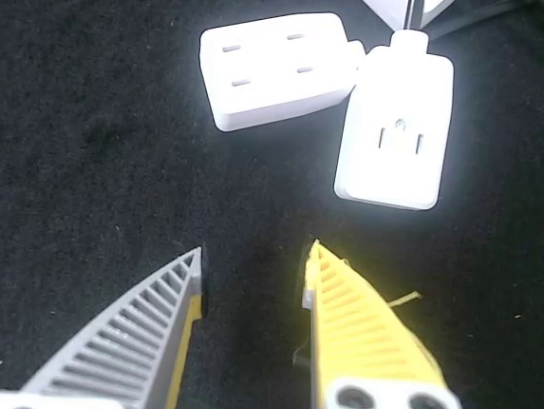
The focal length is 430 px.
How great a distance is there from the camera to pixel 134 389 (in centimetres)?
8.4

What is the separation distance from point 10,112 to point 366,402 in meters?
0.15

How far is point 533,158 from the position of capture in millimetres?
159

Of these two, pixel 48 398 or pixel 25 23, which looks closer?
pixel 48 398

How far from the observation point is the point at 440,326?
14.8 cm

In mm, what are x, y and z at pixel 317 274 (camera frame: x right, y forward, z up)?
(12, 114, -18)

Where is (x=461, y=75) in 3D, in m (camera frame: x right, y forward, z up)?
(0.069, 0.162, 0.047)

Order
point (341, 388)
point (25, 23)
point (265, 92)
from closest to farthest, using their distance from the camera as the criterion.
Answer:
point (341, 388)
point (265, 92)
point (25, 23)

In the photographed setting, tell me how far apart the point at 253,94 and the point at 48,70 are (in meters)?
0.08

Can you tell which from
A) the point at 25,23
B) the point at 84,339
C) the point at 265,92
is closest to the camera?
the point at 84,339

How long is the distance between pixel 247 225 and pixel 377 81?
63 mm

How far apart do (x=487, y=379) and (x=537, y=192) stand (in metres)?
0.07

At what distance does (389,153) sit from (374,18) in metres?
0.06

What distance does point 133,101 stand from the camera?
0.15 meters

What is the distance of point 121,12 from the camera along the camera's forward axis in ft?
0.52

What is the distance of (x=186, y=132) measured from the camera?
15.3 cm

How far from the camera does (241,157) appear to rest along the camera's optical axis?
15.3 centimetres

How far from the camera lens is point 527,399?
5.73 inches

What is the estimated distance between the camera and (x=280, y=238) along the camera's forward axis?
14.9 centimetres

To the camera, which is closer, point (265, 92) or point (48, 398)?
point (48, 398)

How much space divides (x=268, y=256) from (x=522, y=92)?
11.1cm

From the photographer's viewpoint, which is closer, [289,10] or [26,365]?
[26,365]

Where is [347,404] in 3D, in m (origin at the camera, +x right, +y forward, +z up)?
(0.012, 0.073, -0.033)
